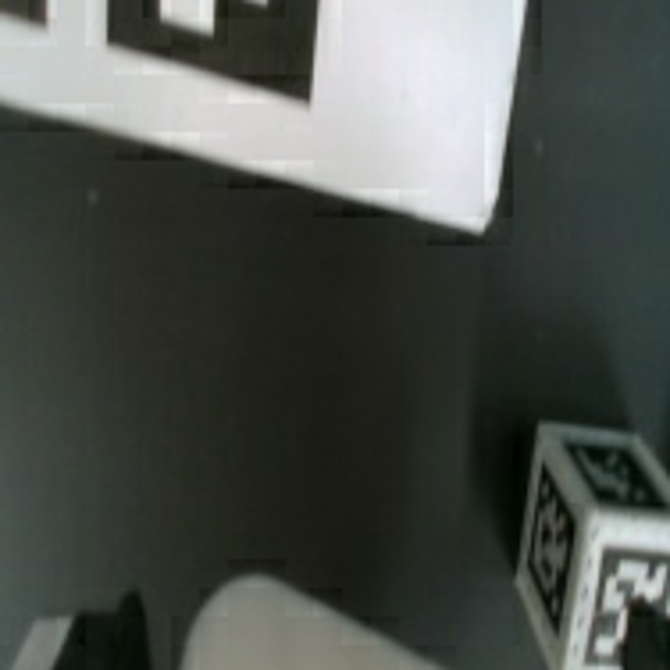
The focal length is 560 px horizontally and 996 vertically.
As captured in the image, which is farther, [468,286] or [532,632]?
[532,632]

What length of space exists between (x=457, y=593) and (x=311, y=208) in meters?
0.080

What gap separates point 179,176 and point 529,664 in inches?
5.27

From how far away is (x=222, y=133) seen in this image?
0.140m

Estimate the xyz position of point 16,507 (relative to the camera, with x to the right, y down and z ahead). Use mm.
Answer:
(-86, 26, 155)

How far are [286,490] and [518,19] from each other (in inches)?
3.66

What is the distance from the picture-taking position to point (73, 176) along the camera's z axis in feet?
0.458

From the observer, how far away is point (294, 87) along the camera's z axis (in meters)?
0.139

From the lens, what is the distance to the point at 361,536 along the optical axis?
0.164 meters

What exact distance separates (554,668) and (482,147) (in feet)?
0.258

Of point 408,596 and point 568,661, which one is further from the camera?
point 408,596

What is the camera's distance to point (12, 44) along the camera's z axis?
0.437 feet

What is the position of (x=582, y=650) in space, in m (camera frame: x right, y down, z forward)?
(0.062, 0.044, 0.139)

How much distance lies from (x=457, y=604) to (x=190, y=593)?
0.080 m

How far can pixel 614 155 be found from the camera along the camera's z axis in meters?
0.148

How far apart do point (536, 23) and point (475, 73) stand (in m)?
0.016

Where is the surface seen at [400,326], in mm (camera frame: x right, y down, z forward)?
(18, -1, 153)

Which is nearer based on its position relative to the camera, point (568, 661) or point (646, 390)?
point (568, 661)

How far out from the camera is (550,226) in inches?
5.93

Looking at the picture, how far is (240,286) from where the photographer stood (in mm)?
148

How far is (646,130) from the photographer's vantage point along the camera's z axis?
0.148 m
